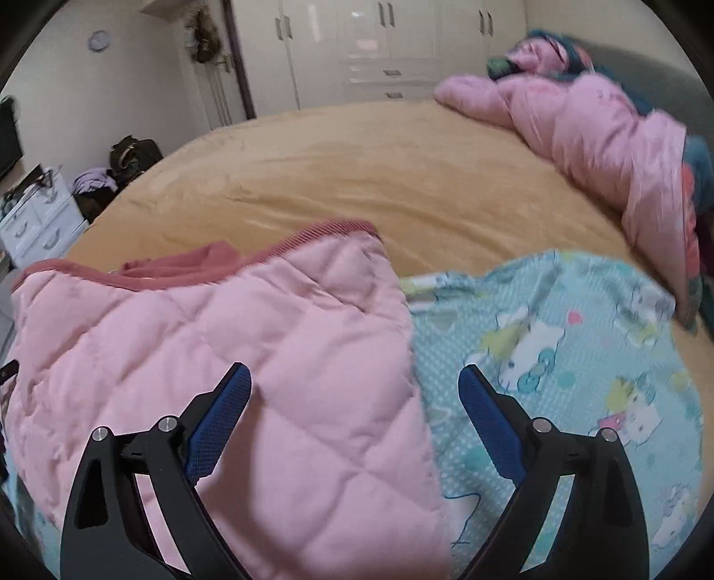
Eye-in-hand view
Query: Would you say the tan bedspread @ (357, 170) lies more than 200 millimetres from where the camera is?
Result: yes
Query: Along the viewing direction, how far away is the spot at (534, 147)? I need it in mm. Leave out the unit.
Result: 574
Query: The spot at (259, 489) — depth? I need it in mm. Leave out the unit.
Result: 92
